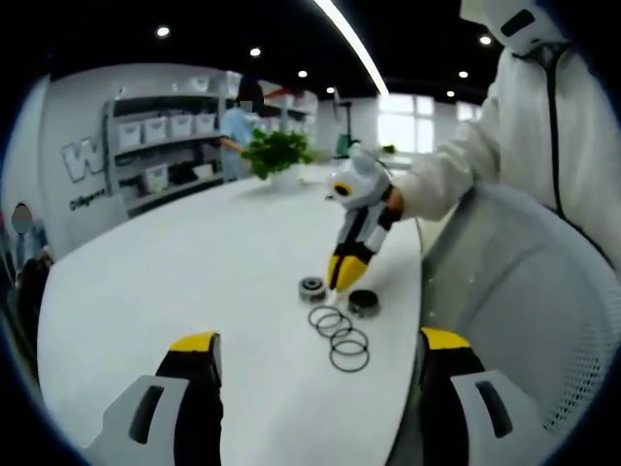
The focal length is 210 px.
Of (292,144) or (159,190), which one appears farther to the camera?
(159,190)

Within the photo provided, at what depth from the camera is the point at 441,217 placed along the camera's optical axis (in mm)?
310

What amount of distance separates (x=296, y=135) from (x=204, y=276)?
0.765m

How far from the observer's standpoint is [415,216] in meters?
0.310

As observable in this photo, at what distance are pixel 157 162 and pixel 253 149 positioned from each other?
208.6 centimetres

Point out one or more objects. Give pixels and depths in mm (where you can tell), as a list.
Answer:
- leafy green plant (276, 151): 832 mm
- long ceiling light strip (355, 42)

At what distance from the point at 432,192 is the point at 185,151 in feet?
9.692

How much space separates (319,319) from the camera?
9.84 inches

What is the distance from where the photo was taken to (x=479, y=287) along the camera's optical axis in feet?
0.616

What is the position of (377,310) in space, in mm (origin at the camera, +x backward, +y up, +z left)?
(-262, -100, -85)

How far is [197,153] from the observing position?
2399mm

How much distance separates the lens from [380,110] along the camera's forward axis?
13.806ft

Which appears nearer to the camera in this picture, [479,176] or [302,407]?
[302,407]

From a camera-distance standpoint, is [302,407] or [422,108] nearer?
[302,407]

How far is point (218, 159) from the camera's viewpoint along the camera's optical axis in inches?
107.27

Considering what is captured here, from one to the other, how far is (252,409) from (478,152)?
0.477 m

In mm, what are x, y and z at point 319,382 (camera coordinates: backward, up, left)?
(-169, -145, -4)

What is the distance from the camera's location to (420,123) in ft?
12.723
